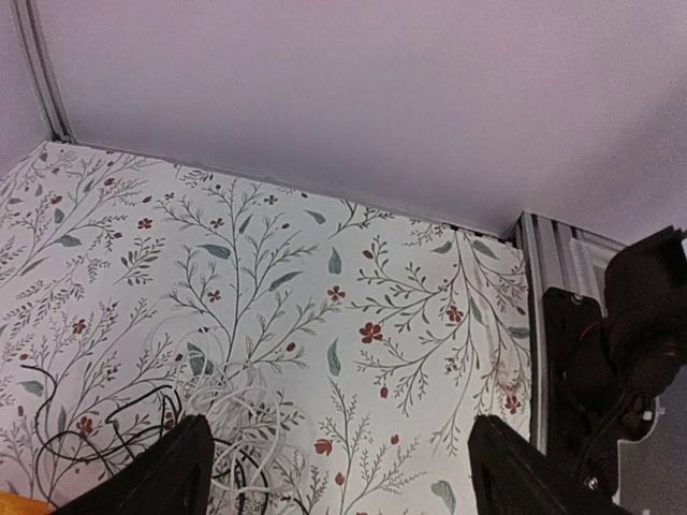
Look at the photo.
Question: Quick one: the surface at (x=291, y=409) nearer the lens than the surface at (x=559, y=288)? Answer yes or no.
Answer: Yes

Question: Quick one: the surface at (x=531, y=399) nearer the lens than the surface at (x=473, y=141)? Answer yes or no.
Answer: Yes

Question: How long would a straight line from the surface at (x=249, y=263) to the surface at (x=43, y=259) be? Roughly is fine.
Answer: Roughly 23 centimetres

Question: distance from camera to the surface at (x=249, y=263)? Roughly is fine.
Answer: Roughly 32 centimetres

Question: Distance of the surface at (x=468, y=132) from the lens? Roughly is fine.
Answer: Roughly 35 centimetres

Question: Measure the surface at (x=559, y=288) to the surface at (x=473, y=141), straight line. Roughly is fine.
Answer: Roughly 18 centimetres

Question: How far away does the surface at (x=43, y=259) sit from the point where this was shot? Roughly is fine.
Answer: Roughly 29 centimetres

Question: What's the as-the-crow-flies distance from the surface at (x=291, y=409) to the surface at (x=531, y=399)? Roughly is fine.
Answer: Roughly 19 centimetres

